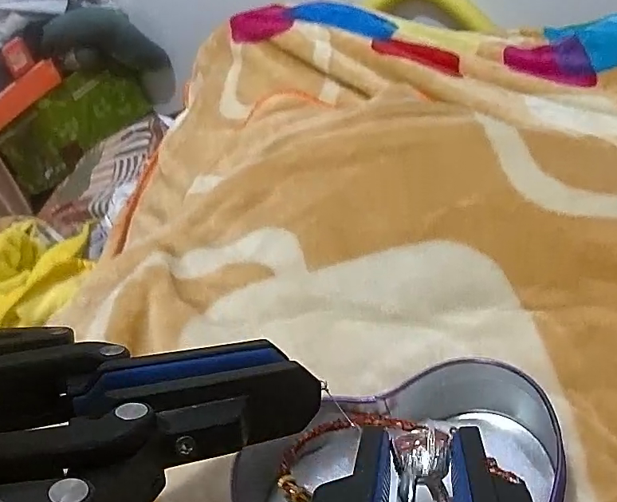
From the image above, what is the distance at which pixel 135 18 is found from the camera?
1554 millimetres

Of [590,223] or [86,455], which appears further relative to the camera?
[590,223]

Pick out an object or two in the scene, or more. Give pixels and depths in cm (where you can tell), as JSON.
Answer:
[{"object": "heart-shaped purple-rimmed metal tin", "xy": [538, 424], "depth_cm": 12.3}, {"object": "reddish-brown braided cord bracelet", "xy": [350, 420]}]

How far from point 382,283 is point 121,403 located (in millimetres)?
146

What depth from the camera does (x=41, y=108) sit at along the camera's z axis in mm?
1359

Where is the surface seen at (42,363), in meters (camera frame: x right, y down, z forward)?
(-0.070, 0.025, 0.111)

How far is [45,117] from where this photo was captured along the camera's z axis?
4.523ft

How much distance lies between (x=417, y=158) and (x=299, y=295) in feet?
0.323

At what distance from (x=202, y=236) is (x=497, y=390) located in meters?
0.220

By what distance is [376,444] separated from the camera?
0.351ft

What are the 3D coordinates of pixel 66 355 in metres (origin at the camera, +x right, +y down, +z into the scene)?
(-0.064, 0.024, 0.116)

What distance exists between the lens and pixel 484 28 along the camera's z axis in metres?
1.150

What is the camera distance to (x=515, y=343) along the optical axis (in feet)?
0.583

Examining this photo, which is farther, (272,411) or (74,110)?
(74,110)

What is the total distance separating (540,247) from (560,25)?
46.37 inches

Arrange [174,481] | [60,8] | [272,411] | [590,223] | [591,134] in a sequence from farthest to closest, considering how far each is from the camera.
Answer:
[60,8] > [591,134] > [590,223] > [174,481] > [272,411]

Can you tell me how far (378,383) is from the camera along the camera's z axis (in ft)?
0.622

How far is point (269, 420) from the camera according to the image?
0.112 metres
